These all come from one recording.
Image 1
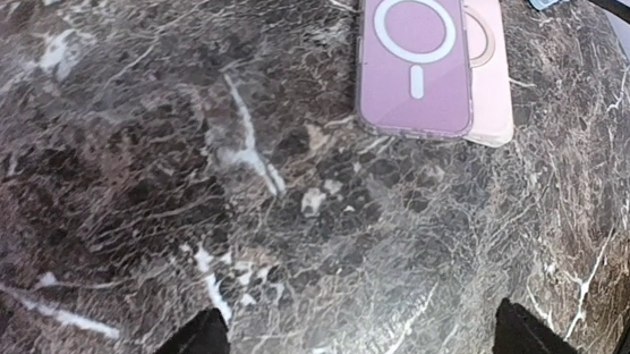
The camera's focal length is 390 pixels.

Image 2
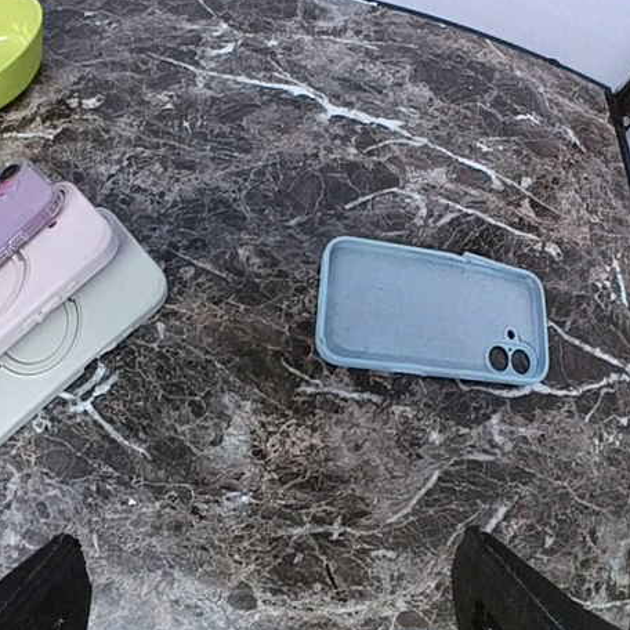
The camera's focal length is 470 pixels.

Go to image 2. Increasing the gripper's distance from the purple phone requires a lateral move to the right.
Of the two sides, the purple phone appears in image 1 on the right.
